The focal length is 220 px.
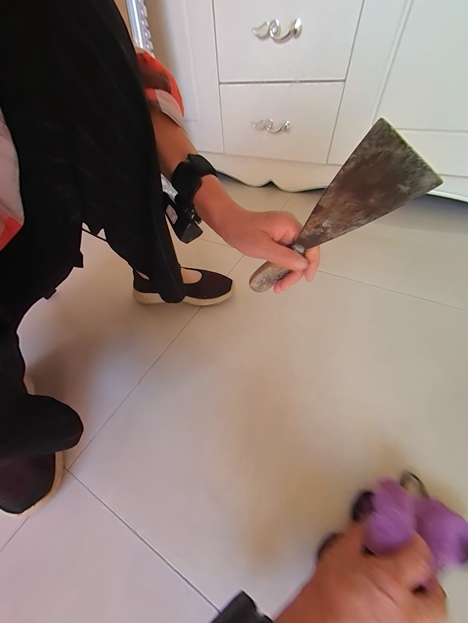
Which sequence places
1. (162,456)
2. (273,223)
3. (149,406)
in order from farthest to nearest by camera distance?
(149,406) → (162,456) → (273,223)

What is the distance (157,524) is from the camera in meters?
0.29

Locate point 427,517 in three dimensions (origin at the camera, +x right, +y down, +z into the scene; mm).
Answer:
(230, 245, 266)

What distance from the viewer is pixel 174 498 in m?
0.32

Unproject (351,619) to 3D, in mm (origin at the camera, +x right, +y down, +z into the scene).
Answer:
(100, 264, 191)

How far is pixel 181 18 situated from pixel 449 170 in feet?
3.01

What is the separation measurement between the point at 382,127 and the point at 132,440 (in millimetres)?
476

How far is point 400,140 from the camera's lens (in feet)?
0.49

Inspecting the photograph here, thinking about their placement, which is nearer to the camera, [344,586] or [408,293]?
[344,586]

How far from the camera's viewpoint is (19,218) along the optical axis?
21.3cm

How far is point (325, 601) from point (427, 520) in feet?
0.53

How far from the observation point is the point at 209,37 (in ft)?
2.20

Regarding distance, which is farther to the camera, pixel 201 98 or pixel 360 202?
pixel 201 98

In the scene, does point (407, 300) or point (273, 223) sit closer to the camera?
point (273, 223)

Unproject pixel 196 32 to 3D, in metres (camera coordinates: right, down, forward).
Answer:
(-0.113, -0.847, 0.677)

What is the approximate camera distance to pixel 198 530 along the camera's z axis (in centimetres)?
29.1

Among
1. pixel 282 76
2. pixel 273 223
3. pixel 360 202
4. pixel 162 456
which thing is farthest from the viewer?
pixel 282 76

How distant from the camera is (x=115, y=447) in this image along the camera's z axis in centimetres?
35.2

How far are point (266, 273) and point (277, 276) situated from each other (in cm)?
1.4

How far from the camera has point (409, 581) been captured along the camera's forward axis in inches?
8.07

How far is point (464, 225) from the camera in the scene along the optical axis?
74.6 centimetres

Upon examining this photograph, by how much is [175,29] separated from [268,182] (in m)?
0.53

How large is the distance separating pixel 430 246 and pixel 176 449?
104.3 cm
